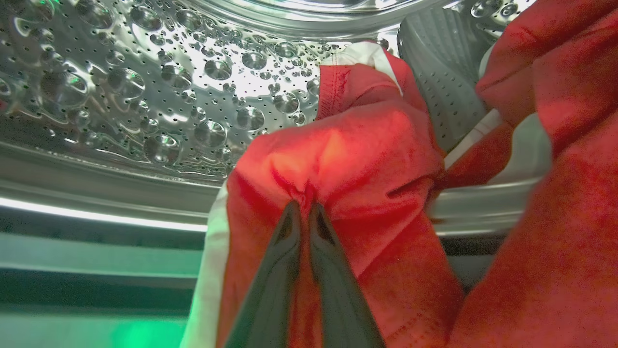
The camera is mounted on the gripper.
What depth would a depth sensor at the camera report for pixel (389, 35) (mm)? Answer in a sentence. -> Along the camera's viewing axis, pixel (389, 35) is 268 mm out.
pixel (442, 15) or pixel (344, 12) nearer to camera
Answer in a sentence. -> Of the two, pixel (442, 15) and pixel (344, 12), the one nearest the camera is pixel (442, 15).
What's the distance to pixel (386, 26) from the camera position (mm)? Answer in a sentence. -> The photo places pixel (386, 26) at a depth of 274 mm.
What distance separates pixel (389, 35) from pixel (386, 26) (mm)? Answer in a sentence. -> Pixel (386, 26) lies at a distance from pixel (389, 35) of about 15 mm.
